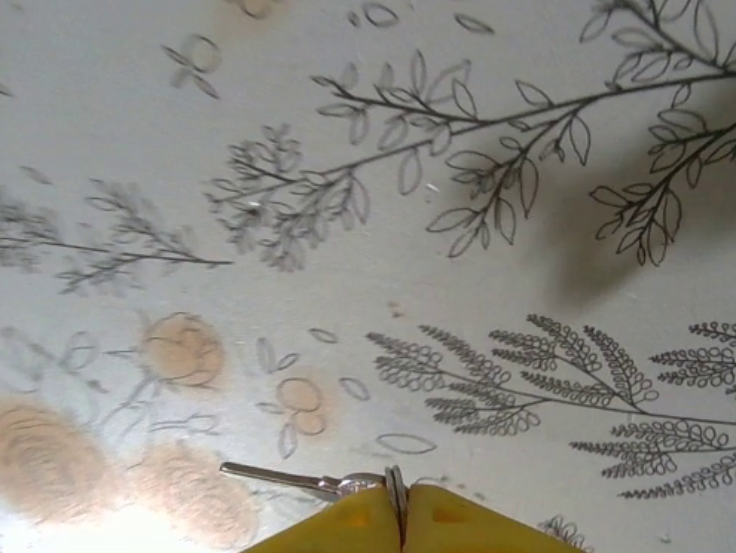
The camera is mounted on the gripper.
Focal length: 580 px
Taking depth into account, what's the distance between the surface at (277, 159) and the surface at (39, 46)? I need it in cm. Format: JSON
Answer: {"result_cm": 4.7}
Which is nearer in depth, the surface at (28, 149) or the surface at (598, 305)? Format: JSON
Answer: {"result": "surface at (598, 305)"}
Q: distance between the surface at (598, 305) and the surface at (701, 418)? I need it in cm. Format: JSON
Answer: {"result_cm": 2.7}
What distance is there between the surface at (28, 149) and the surface at (651, 335)? I need it in cm. Format: JSON
Answer: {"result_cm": 11.8}
